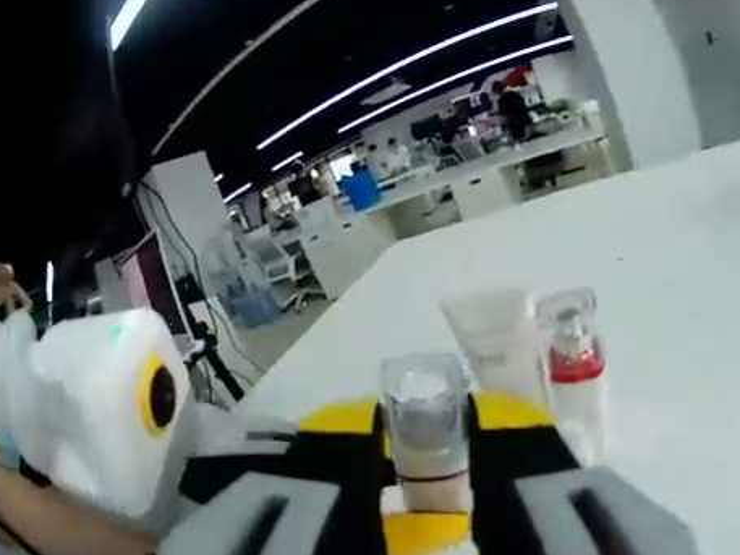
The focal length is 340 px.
Question: Measure the surface at (611, 241) to the surface at (342, 128), straight line.
A: 8.08 m
B: 5.23 m
C: 2.20 m
D: 3.39 m
Answer: B: 5.23 m

Question: Please identify which of the surface at (175, 133) and the surface at (342, 128) is nearest the camera.
A: the surface at (175, 133)
B: the surface at (342, 128)
Answer: A: the surface at (175, 133)

Question: Which is at less depth: the surface at (586, 54) or the surface at (611, 241)?
A: the surface at (611, 241)
B: the surface at (586, 54)
Answer: A: the surface at (611, 241)

Question: What's the camera's distance to the surface at (473, 348)?
A: 0.21 m
B: 0.41 m
C: 0.80 m
Answer: A: 0.21 m

Question: Tell me: the surface at (348, 209) or the surface at (640, 123), which is nearer the camera?
A: the surface at (348, 209)
B: the surface at (640, 123)
Answer: B: the surface at (640, 123)

Question: Kindly provide the distance between the surface at (348, 209) and the surface at (586, 54).
A: 2.58 m
B: 5.37 m
Answer: A: 2.58 m

